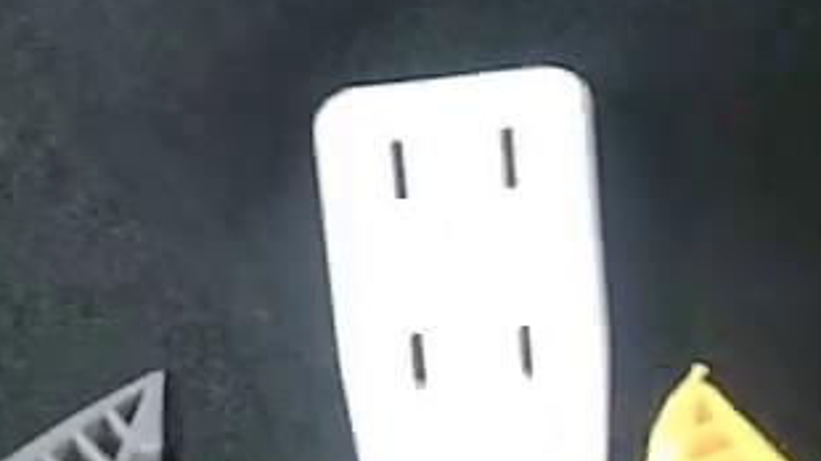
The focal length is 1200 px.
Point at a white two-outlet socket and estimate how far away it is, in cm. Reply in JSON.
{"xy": [459, 290], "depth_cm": 12.4}
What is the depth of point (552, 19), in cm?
14.6
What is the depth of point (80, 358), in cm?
16.3
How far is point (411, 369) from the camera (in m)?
0.124
